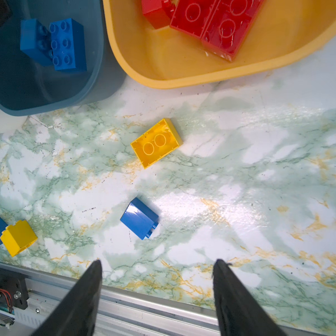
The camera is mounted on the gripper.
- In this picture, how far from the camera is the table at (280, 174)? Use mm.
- 193 millimeters
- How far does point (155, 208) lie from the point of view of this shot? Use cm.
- 24.1 centimeters
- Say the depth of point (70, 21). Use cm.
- 19.9 centimeters
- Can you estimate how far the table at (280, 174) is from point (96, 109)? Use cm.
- 22.0 centimeters
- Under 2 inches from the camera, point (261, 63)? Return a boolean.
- false
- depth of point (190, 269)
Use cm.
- 24.5 centimeters
